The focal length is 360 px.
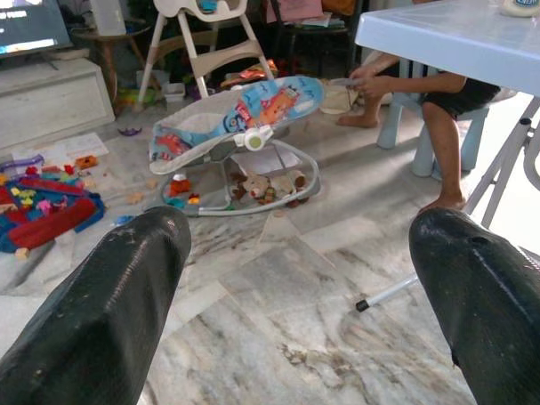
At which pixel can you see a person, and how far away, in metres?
[434,109], 1.266 metres

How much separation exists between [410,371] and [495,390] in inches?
36.86

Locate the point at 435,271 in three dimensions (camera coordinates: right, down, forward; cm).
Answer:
(4.1, 1.7, 8.8)

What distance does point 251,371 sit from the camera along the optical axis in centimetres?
87.4

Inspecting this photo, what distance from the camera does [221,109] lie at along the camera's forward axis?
4.738 ft

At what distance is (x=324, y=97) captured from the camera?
121.1cm

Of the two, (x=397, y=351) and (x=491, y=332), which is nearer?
(x=491, y=332)

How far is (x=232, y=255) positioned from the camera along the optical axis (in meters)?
1.16

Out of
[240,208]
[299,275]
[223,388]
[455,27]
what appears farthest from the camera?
[240,208]

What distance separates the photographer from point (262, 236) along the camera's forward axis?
1.23 metres

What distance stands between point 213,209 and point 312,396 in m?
0.70

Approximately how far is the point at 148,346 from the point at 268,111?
53.63 inches

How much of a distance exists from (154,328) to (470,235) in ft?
0.24

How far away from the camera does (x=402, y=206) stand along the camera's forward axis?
1.35 meters

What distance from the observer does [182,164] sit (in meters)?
1.18

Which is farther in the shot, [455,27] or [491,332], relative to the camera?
[455,27]

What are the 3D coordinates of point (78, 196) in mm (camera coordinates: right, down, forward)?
(-703, -22, 1342)

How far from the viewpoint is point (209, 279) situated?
3.560 feet
